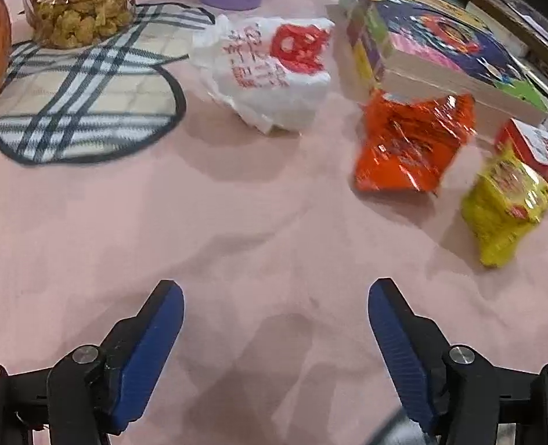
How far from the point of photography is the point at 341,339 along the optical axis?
134 millimetres

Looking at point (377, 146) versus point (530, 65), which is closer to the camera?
point (377, 146)

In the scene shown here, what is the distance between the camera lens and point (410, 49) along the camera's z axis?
20.8cm

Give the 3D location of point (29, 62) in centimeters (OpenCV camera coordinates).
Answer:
(-16.5, -10.4, 18.2)

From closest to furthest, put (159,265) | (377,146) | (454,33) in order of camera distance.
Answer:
1. (159,265)
2. (377,146)
3. (454,33)

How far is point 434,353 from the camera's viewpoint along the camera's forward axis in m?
0.08

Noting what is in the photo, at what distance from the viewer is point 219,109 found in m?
0.19

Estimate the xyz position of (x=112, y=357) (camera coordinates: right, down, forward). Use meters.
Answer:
(-0.038, 0.033, 0.075)

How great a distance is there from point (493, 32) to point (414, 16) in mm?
1235

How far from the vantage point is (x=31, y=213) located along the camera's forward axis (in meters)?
0.13

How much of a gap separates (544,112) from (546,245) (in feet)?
0.41

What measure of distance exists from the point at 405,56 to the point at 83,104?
0.20m

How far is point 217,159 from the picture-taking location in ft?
0.56

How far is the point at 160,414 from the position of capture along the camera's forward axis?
0.10m

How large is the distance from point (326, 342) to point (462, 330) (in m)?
0.07

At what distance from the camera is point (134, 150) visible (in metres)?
0.16

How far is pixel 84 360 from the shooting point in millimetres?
71

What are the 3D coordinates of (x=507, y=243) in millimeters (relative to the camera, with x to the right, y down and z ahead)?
(125, 14, 163)

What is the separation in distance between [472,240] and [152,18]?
0.28m

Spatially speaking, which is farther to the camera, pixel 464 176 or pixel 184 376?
pixel 464 176

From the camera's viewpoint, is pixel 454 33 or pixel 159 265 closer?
pixel 159 265

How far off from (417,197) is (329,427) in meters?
0.13

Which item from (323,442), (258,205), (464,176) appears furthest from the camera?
(464,176)
